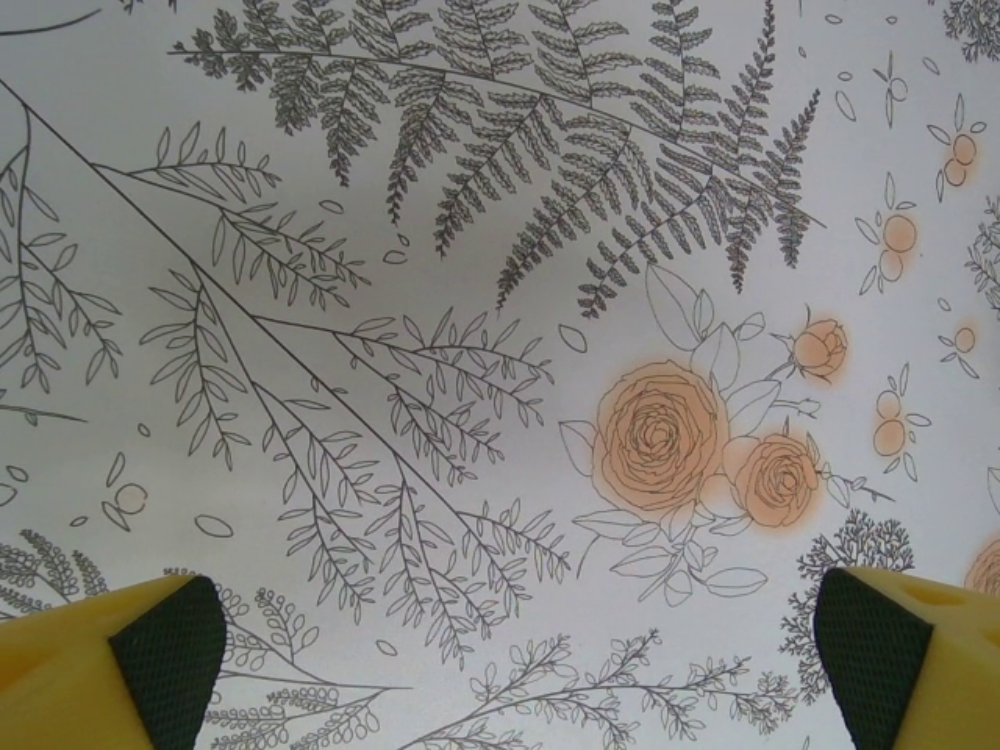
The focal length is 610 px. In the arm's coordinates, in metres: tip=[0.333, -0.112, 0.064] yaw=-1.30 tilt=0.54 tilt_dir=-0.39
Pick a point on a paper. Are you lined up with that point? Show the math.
Paper: at (508, 336)
Going straight down, the gripper lands at: (441, 518)
Error right in the image ≈ 0.017 m
Error up in the image ≈ 0.042 m
Image right, in the arm's axes = (cos(yaw), sin(yaw)) = (cos(-1.30), sin(-1.30)) = (0.267, -0.964)
Image up, in the arm's axes = (-sin(yaw), cos(yaw)) = (0.964, 0.267)
Move = error right × image right + error up × image up = 0.017 × (0.267, -0.964) + 0.042 × (0.964, 0.267) = (0.045, -0.005) m
Goal = tip + move = (0.333, -0.112) + (0.045, -0.005) = (0.378, -0.117) m
Length of the move = √(0.045² + (-0.005)²) = 0.045 m
Lined up (within 0.02 m)? 0.045 ≥ 0.02, so no
